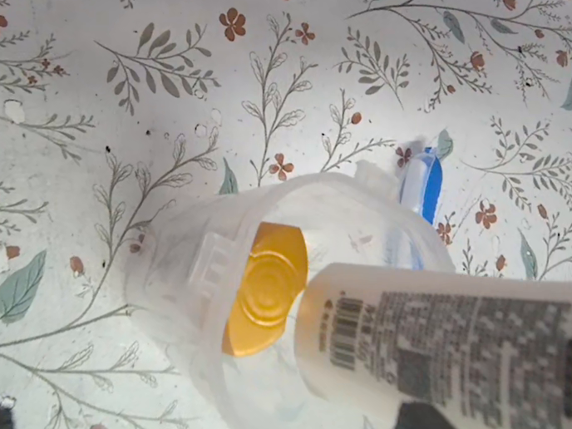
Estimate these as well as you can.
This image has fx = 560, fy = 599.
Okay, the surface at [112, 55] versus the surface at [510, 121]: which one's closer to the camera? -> the surface at [112, 55]
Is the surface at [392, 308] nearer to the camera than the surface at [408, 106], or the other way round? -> the surface at [392, 308]
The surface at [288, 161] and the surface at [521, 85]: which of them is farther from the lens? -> the surface at [521, 85]
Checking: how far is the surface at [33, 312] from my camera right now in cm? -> 25.0 centimeters
